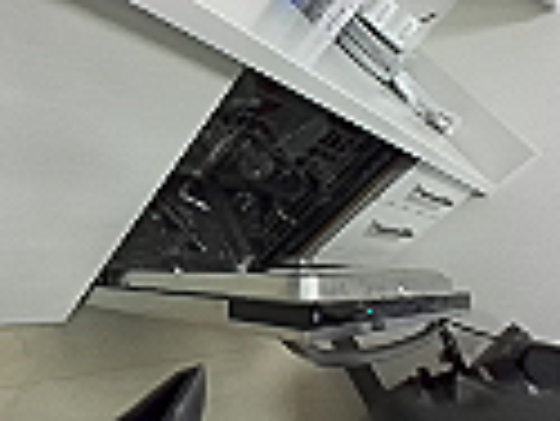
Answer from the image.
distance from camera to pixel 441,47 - 1.5 m
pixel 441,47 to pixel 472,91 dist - 0.2 m
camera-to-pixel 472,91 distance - 1.5 m
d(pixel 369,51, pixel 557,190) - 0.7 m
